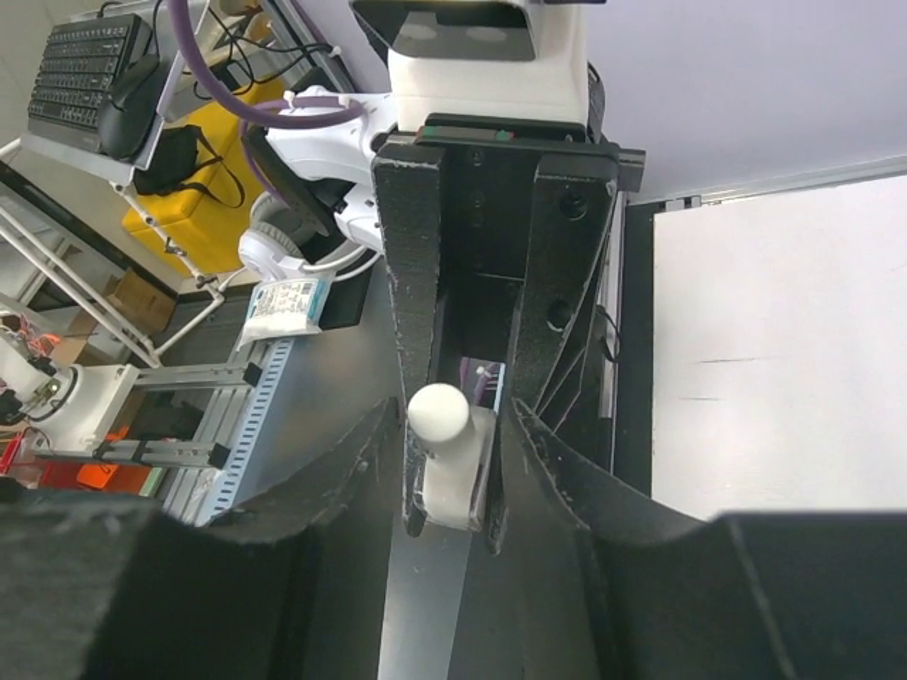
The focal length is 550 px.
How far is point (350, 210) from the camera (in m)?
0.49
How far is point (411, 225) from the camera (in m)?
0.17
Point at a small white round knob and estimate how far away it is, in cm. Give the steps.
Position in the image: (440, 407)
Edge pixels: (425, 386), (452, 439)
Span in pixels = √((452 - 425)² + (439 - 386)²) = 59 px
Actual span ≈ 1.7 cm
Depth = focal length · actual span / span in pixels = 550 · 1.7 / 59 = 15.8 cm
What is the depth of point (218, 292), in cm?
242.5
